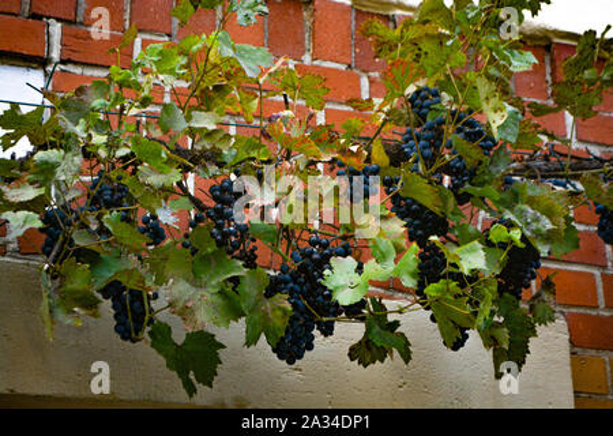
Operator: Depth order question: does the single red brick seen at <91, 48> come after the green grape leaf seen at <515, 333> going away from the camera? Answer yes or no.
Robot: yes
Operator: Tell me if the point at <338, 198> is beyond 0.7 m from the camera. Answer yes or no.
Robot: yes
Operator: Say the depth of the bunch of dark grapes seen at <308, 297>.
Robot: roughly 1.4 m
